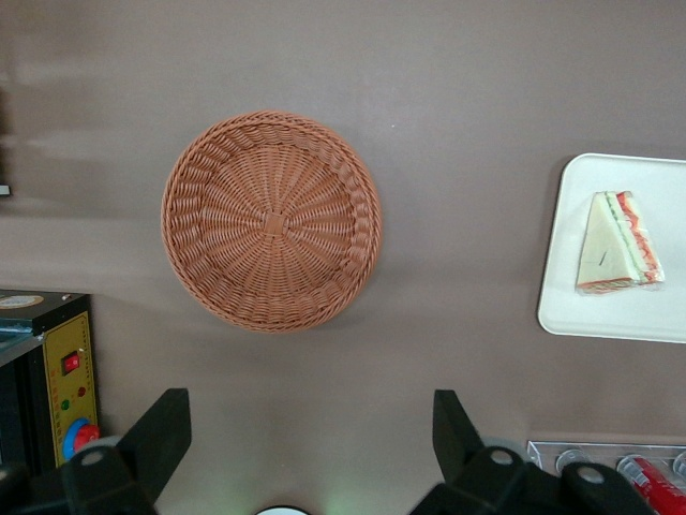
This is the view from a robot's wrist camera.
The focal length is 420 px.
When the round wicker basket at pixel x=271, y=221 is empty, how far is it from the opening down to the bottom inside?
Approx. 43 millimeters.
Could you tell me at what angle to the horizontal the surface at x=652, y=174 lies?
Approx. 1 degree.
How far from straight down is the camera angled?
Approx. 11 degrees.
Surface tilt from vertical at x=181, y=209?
Approx. 33 degrees.
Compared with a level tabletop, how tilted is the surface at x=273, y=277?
Approx. 1 degree.
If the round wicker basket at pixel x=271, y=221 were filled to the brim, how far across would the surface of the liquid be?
Approx. 274 millimeters.
